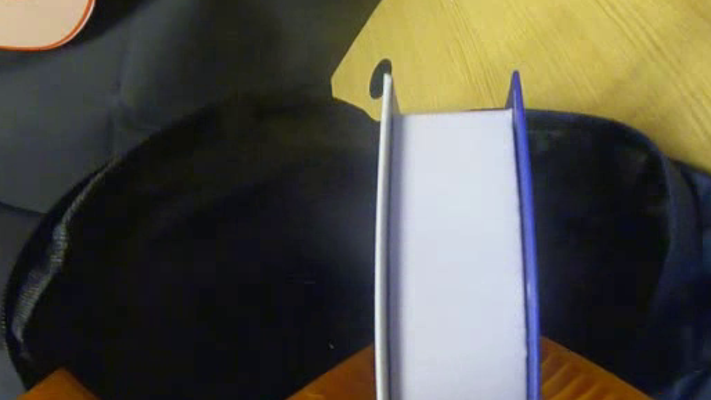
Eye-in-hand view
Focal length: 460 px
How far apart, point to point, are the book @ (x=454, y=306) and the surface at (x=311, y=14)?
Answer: 550 mm.
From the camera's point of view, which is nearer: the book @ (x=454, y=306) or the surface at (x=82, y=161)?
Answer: The book @ (x=454, y=306).
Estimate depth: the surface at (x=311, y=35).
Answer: 591 mm.
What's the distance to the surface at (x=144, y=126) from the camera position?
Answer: 616 mm.
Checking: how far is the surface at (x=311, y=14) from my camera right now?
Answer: 552 mm.
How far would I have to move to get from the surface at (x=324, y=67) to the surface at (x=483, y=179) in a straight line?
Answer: 596 mm.
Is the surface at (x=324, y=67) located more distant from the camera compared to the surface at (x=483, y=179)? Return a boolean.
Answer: True
